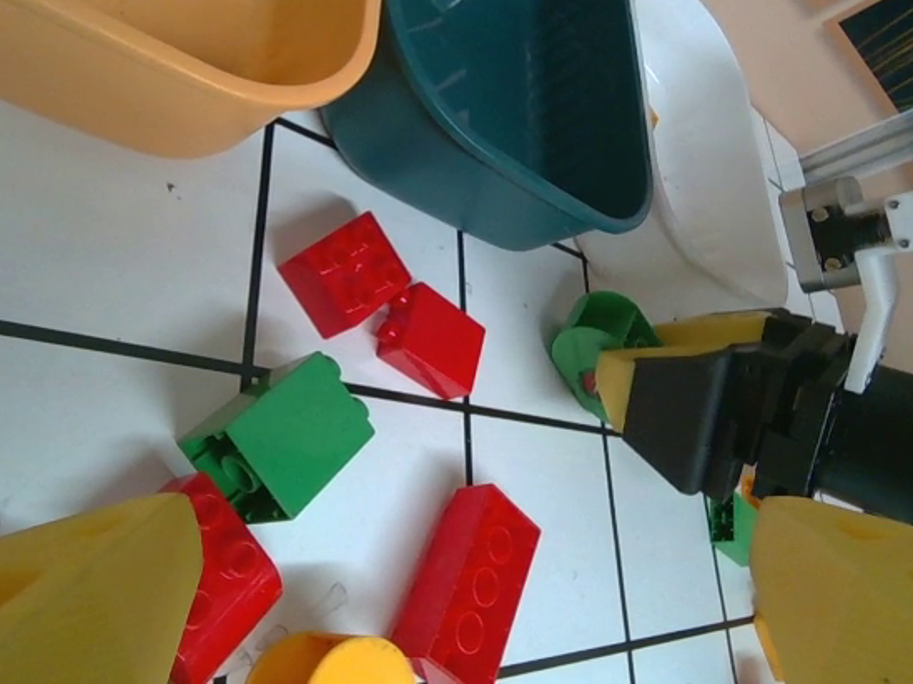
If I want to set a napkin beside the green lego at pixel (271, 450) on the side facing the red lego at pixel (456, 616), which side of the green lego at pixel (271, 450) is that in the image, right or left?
right

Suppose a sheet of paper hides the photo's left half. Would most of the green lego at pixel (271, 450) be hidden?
yes

